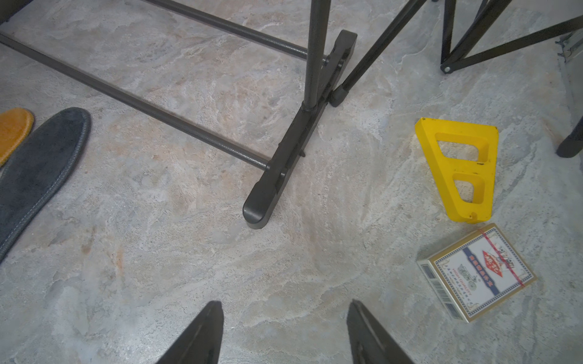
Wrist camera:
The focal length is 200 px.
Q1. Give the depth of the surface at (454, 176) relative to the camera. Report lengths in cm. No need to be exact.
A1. 25 cm

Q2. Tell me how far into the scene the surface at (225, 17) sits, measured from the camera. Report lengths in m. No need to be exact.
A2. 0.38 m

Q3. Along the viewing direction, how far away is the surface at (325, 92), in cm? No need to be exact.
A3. 29 cm

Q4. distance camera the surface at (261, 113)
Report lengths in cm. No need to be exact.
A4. 30 cm

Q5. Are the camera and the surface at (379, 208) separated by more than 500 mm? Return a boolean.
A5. false

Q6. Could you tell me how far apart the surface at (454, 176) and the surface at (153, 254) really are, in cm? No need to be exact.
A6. 37 cm

